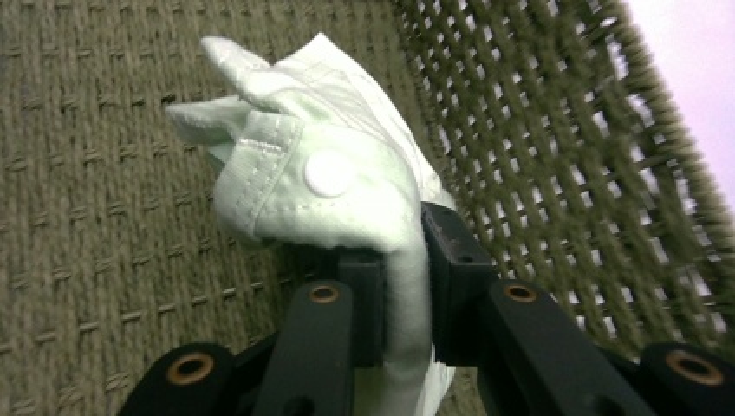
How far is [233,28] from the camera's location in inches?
8.00

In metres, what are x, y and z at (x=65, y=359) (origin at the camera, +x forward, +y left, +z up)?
(0.141, 0.114, -0.057)

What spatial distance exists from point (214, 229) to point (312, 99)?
10.8 cm

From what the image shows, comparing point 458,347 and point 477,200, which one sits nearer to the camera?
point 458,347

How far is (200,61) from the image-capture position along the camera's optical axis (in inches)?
7.55

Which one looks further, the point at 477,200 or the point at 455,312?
the point at 477,200

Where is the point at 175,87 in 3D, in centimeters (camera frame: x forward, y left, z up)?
(18.3, 9.4, 5.9)

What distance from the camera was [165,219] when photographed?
0.17 meters

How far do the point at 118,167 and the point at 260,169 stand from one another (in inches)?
4.71

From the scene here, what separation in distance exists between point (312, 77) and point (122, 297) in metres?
0.12

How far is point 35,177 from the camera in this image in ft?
0.50

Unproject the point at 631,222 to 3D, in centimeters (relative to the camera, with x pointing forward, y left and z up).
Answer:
(13.0, -9.2, -0.5)

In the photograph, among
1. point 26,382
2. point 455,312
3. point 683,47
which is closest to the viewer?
point 455,312

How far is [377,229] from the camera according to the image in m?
0.08

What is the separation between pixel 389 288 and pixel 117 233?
5.26 inches

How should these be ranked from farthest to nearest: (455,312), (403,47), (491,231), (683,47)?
(683,47)
(403,47)
(491,231)
(455,312)

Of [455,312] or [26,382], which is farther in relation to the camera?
[26,382]

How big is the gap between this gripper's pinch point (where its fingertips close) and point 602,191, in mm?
82

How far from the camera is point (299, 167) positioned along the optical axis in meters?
0.08

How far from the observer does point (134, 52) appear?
0.18 m

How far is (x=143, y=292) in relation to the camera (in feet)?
0.51

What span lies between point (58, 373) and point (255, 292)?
75 millimetres

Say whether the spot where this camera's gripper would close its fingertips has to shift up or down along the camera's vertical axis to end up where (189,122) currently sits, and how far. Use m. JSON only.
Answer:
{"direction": "up", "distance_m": 0.031}

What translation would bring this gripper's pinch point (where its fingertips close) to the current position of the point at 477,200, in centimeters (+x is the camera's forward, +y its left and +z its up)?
(8.8, -4.9, 1.2)

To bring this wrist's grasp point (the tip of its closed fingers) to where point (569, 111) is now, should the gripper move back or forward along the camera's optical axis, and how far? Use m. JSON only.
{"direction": "forward", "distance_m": 0.032}

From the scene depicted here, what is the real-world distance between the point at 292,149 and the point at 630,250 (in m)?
0.12

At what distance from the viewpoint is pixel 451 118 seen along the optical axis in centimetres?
21.1
